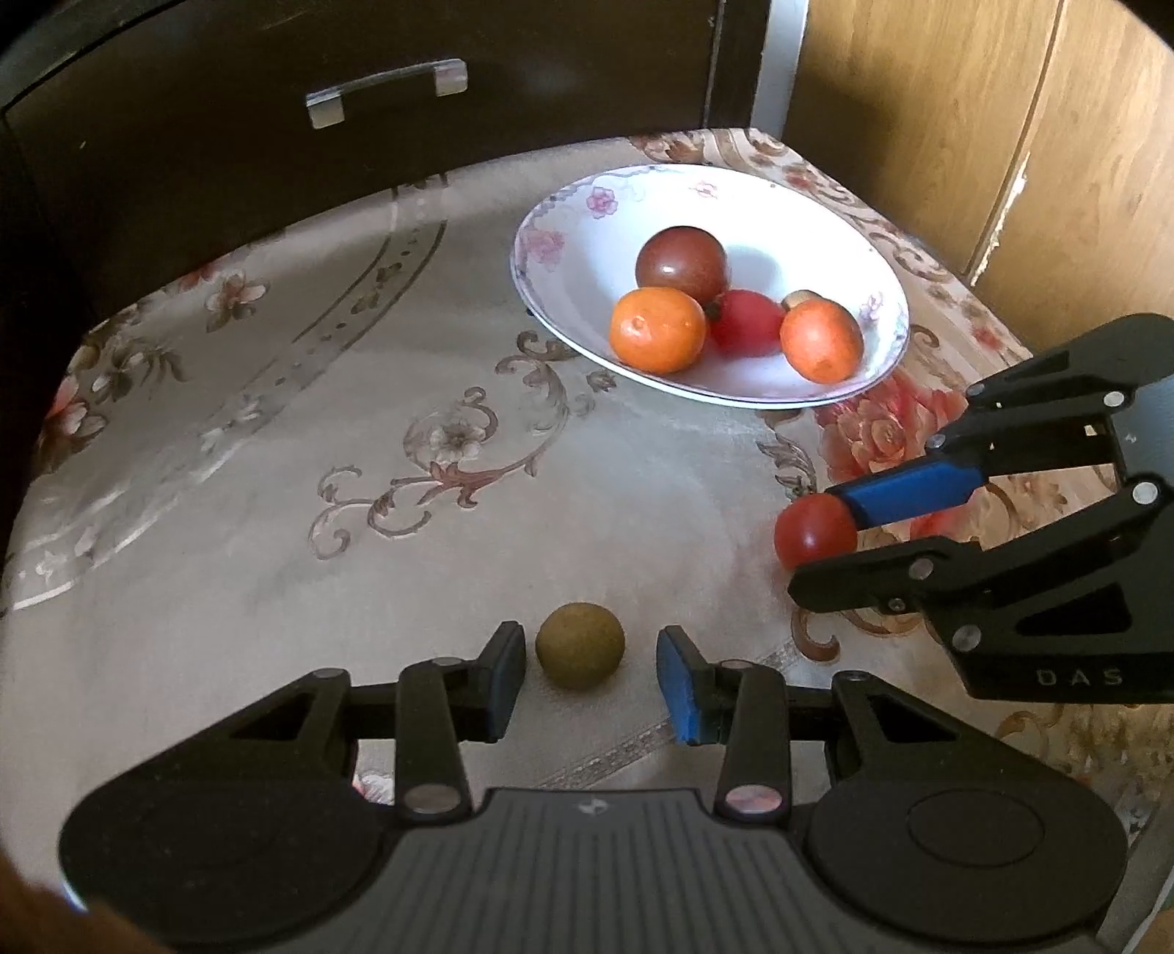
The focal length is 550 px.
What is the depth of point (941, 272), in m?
0.286
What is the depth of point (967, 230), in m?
0.555
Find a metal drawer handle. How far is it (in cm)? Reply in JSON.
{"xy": [451, 78], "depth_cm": 22.9}
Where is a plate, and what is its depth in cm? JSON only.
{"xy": [808, 221], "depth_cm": 25.3}
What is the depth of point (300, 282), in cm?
25.6
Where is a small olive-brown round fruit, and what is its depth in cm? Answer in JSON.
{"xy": [580, 655], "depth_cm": 15.1}
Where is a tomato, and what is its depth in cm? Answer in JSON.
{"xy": [815, 530], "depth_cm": 15.9}
